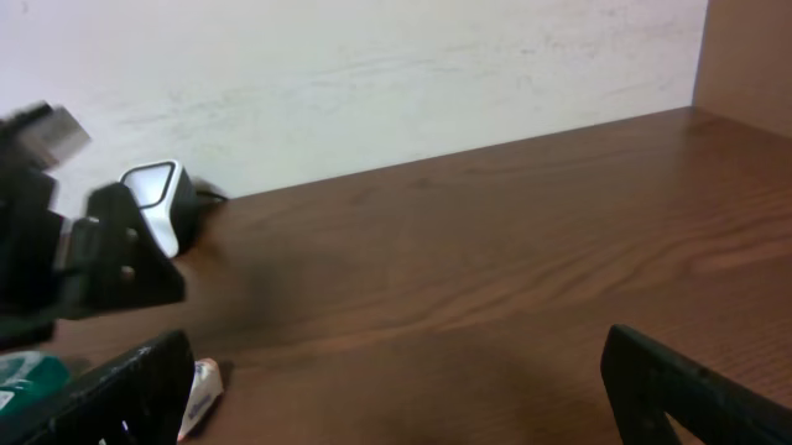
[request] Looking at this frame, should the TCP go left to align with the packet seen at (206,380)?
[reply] yes
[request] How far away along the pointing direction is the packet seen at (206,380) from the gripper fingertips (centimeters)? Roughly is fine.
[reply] 14 centimeters
